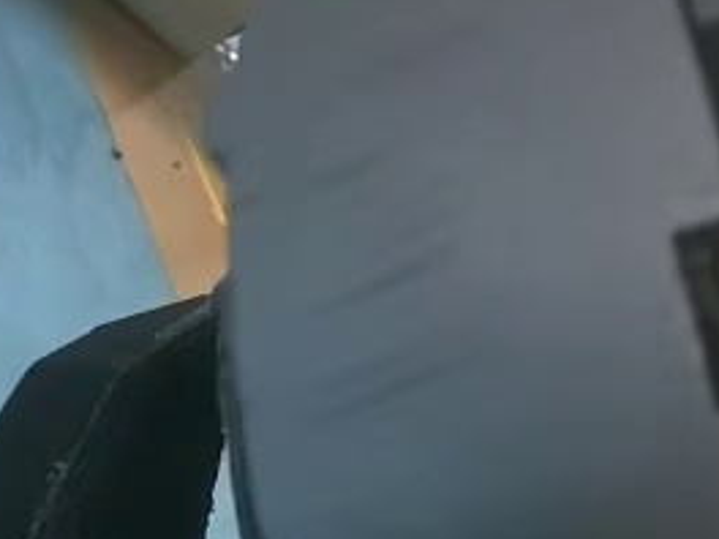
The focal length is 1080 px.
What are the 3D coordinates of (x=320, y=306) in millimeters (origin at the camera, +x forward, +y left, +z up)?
(65, 2, -2)

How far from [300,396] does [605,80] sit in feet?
0.088

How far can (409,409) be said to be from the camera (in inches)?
2.48

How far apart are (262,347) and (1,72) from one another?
0.438 m

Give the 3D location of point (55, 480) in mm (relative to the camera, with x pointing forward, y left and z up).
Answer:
(71, 19, -13)

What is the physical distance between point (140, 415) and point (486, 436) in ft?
0.100

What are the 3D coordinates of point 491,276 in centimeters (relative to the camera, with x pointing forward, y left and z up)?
(6.4, -0.8, 0.0)

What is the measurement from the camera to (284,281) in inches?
2.61

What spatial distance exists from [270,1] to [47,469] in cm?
3.6

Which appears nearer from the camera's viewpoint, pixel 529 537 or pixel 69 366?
pixel 529 537

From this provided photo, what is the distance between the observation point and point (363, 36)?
73 millimetres

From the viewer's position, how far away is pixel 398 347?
0.064 metres

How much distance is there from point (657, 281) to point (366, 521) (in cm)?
2.2

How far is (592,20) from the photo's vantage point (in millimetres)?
67

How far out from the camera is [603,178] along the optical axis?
6.3 centimetres

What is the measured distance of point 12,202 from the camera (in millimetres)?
403

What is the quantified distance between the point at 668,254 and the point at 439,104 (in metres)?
0.018

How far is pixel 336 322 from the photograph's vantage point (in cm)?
6.5

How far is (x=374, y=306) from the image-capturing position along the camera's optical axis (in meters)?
0.065
